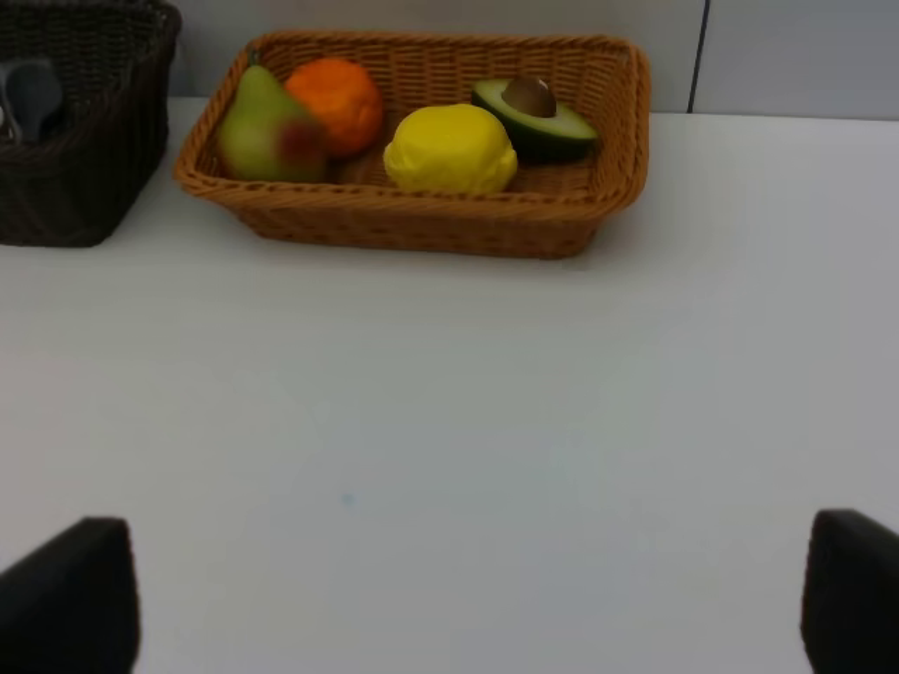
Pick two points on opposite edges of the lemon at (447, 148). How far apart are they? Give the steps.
True size ≈ 8.3 cm
Edge pixels: (385, 148), (513, 148)
Apparent size = 513 − 385 = 128 px
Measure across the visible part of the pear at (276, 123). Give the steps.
True size ≈ 6.2 cm
Edge pixels: (221, 123), (319, 123)
Apparent size = 319 − 221 = 98 px
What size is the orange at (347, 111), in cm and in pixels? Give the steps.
True size ≈ 7.5 cm
Edge pixels: (313, 60), (369, 144)
Apparent size = √((369 − 313)² + (144 − 60)²) = 101 px
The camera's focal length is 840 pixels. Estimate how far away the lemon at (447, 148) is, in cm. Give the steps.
Depth = focal length × true size ÷ apparent size = 840 × 8.3 ÷ 128 = 54.5 cm
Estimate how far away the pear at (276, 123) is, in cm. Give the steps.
Depth = focal length × true size ÷ apparent size = 840 × 6.2 ÷ 98 = 53.1 cm
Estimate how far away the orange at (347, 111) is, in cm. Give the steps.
Depth = focal length × true size ÷ apparent size = 840 × 7.5 ÷ 101 = 62.4 cm
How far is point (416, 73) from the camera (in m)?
0.64
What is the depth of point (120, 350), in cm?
52.1
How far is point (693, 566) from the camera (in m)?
0.40
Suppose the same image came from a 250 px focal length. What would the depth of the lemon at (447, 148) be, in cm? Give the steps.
Depth = focal length × true size ÷ apparent size = 250 × 8.3 ÷ 128 = 16.2 cm
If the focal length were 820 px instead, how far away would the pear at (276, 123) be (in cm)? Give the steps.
Depth = focal length × true size ÷ apparent size = 820 × 6.2 ÷ 98 = 51.9 cm
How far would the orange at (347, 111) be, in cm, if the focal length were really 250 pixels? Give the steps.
Depth = focal length × true size ÷ apparent size = 250 × 7.5 ÷ 101 = 18.6 cm
